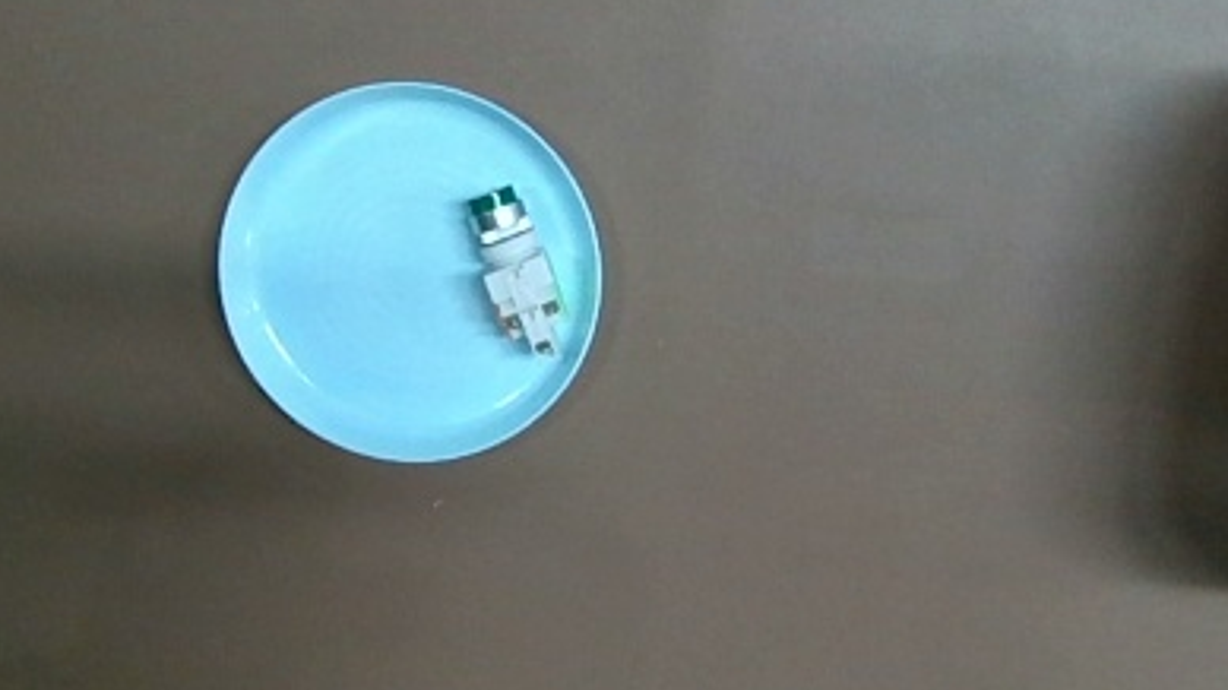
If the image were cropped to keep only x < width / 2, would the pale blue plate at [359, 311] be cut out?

no

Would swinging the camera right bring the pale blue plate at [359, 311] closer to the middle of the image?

no

